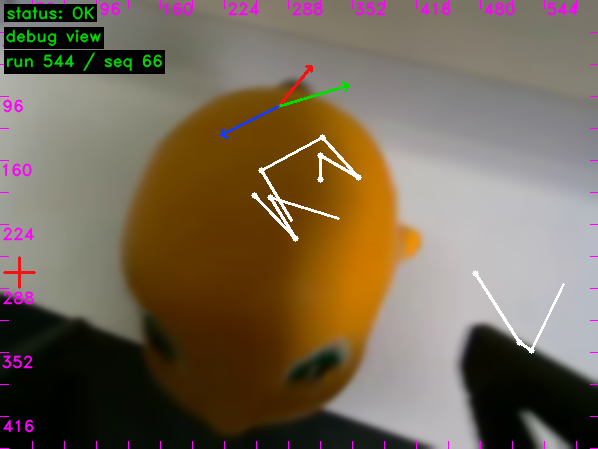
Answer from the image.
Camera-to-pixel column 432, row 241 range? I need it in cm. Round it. about 21 centimeters
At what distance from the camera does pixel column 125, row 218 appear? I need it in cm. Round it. about 20 centimeters
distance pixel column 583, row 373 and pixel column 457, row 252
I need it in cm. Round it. about 7 centimeters
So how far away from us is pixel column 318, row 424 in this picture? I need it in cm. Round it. about 17 centimeters
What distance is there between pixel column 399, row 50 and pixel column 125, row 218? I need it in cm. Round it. about 18 centimeters
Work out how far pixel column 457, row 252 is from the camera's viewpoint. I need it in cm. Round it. about 20 centimeters
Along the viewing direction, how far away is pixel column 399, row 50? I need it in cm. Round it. about 24 centimeters
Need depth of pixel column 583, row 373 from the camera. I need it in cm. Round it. about 19 centimeters
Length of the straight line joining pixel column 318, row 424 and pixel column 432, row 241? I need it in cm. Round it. about 10 centimeters
